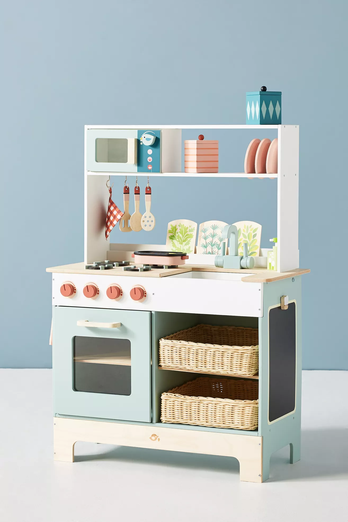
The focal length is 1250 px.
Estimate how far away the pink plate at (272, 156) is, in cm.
532.1
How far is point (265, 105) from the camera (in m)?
5.415
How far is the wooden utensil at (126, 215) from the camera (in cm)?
623.4
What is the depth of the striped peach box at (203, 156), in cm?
563.8
